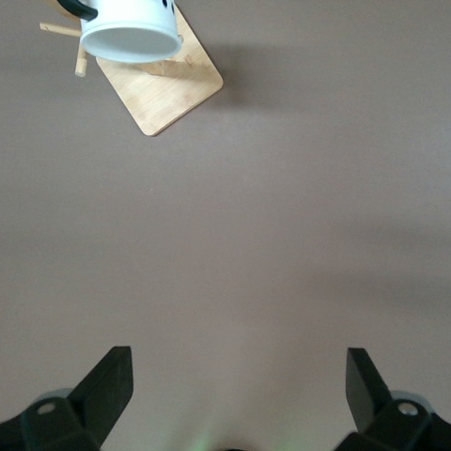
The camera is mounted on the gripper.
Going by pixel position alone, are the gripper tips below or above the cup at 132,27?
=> below
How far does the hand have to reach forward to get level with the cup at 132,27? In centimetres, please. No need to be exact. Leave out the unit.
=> 18
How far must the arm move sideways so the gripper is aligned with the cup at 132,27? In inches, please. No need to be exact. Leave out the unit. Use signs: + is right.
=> -4
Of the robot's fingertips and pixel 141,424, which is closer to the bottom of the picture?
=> pixel 141,424
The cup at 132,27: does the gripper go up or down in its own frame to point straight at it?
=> up
